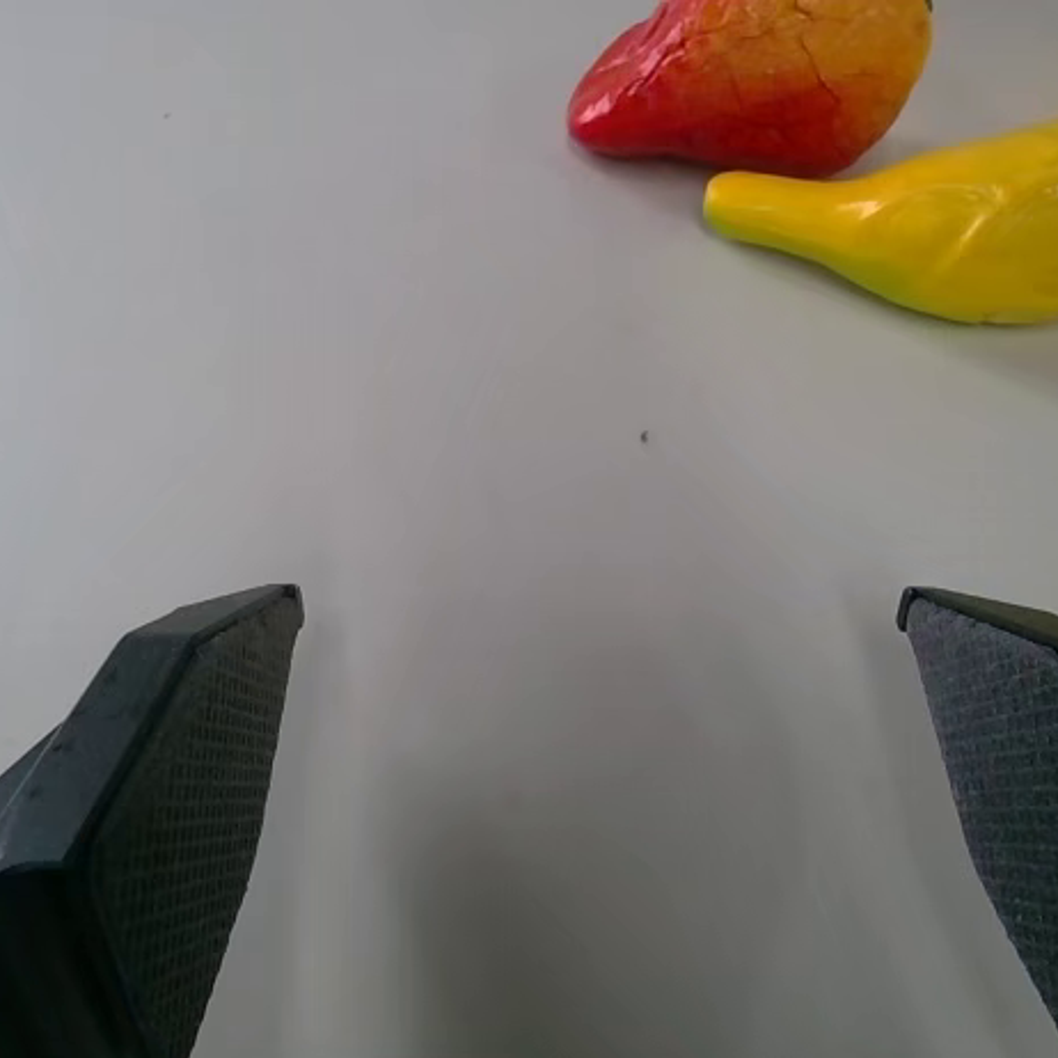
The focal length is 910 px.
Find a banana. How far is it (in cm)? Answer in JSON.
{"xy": [1001, 209], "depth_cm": 15.0}
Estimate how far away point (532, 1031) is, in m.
0.091
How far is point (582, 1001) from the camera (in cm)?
9.3
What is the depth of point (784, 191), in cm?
16.6
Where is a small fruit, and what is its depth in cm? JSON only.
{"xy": [763, 81], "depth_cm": 16.5}
